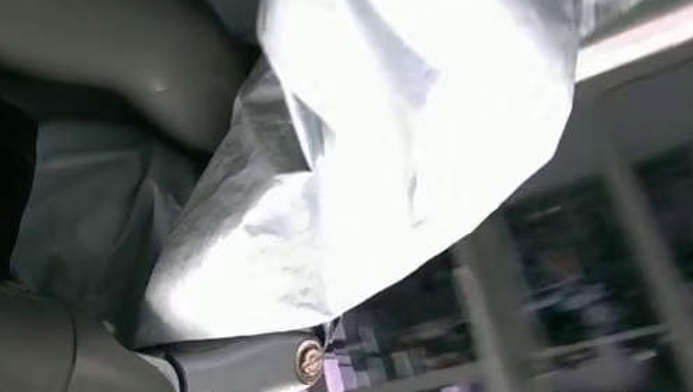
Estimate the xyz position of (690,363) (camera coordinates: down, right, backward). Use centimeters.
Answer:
(67.3, 137.1, -271.7)

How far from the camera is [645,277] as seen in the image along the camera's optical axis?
9.394ft

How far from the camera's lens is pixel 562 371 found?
284.6 centimetres

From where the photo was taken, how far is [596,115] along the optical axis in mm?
3079

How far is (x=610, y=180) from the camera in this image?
299.3cm

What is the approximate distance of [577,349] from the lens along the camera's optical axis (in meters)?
2.85

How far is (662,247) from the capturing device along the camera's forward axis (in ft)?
9.36

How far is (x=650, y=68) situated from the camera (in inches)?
121.31

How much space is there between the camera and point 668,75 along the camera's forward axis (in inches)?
120.88

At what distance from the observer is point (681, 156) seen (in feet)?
9.80
